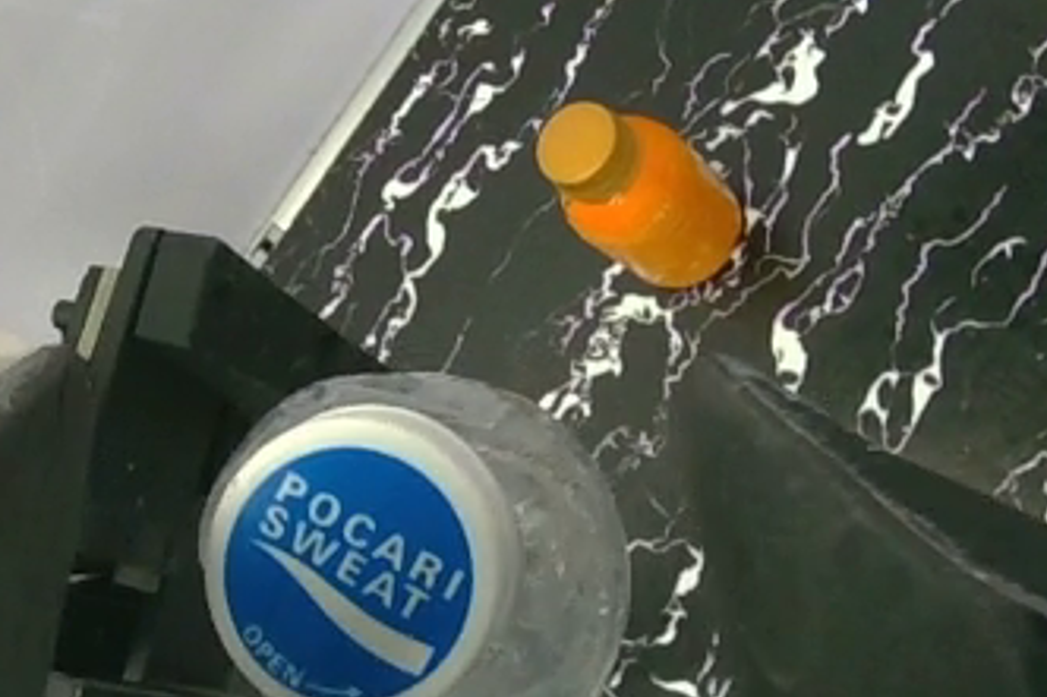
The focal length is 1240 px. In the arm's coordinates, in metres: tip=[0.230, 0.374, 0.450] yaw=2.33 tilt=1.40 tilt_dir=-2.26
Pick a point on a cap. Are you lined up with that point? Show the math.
Cap: pixel (357, 544)
Where the gripper would land if lowered vertically: (487, 431)
Error right in the image ≈ 0.013 m (measured parallel to the ground, though from here the point appears left of the landing spot)
Error up in the image ≈ -0.025 m
Image right, in the arm's axes = (cos(yaw), sin(yaw)) = (cos(2.33), sin(2.33)) = (-0.688, 0.725)
Image up, in the arm's axes = (-sin(yaw), cos(yaw)) = (-0.725, -0.688)
Move = error right · image right + error up · image up = 0.013 · (-0.688, 0.725) + (-0.025) · (-0.725, -0.688) = (0.009, 0.027) m
Goal = tip + move = (0.230, 0.374) + (0.009, 0.027) = (0.239, 0.401) m
Length of the move = √(0.009² + 0.027²) = 0.028 m
Lined up (within 0.02 m)? 0.028 ≥ 0.02, so no
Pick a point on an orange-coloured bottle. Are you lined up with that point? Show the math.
Orange-coloured bottle: pixel (638, 190)
Where the gripper would land if lowered vertically: (487, 431)
Error right in the image ≈ -0.109 m (measured parallel to the ground, though from here the point appears right of the landing spot)
Error up in the image ≈ 0.211 m
Image right, in the arm's axes = (cos(yaw), sin(yaw)) = (cos(2.33), sin(2.33)) = (-0.688, 0.725)
Image up, in the arm's axes = (-sin(yaw), cos(yaw)) = (-0.725, -0.688)
Move = error right · image right + error up · image up = -0.109 · (-0.688, 0.725) + 0.211 · (-0.725, -0.688) = (-0.078, -0.224) m
Goal = tip + move = (0.230, 0.374) + (-0.078, -0.224) = (0.152, 0.150) m
Length of the move = √((-0.078)² + (-0.224)²) = 0.237 m
Lined up (within 0.02 m)? 0.237 ≥ 0.02, so no
